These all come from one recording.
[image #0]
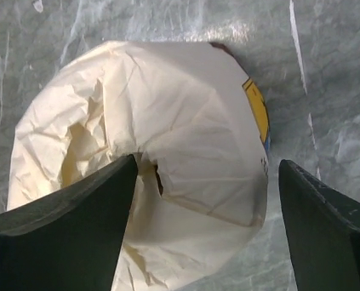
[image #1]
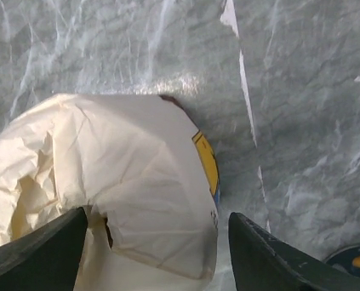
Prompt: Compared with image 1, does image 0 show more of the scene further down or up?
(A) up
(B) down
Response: (B) down

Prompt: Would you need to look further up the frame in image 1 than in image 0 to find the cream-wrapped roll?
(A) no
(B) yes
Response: (A) no

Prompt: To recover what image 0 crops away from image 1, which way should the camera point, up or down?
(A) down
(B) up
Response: (B) up

